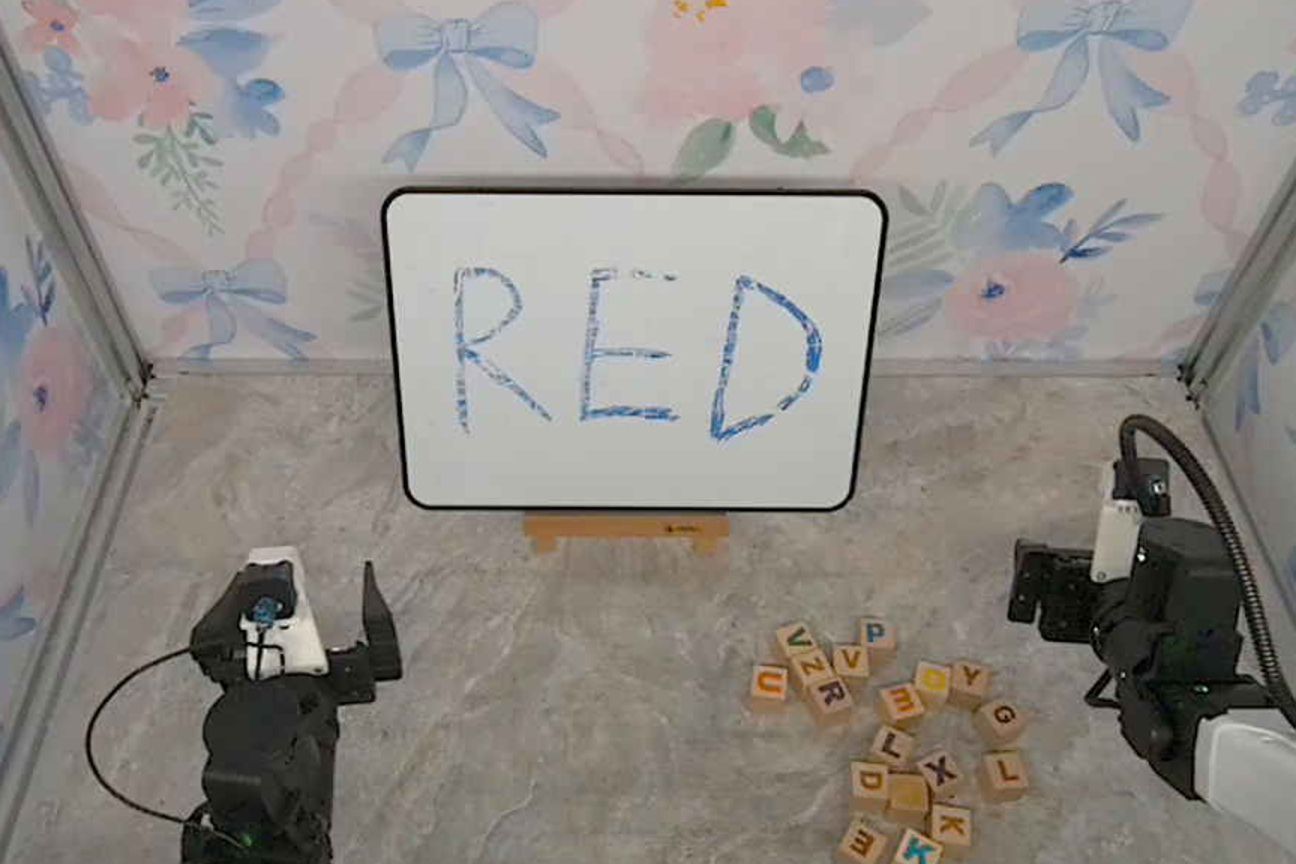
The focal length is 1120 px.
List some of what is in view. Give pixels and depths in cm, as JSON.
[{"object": "wooden block letter E", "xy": [863, 845], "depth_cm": 87.5}, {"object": "wooden block letter L", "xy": [1005, 774], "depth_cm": 91.2}, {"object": "wooden whiteboard easel stand", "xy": [705, 530], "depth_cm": 104.1}, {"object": "wooden block letter G", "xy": [1004, 720], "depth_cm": 94.2}, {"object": "whiteboard with blue RED", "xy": [554, 350], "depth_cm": 98.4}, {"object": "wooden block letter K teal", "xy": [914, 858], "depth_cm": 86.5}]
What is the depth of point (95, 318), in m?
1.180
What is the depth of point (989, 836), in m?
0.910
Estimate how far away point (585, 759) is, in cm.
95.3
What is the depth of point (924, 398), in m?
1.219
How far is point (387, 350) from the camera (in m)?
0.981
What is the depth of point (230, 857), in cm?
69.6
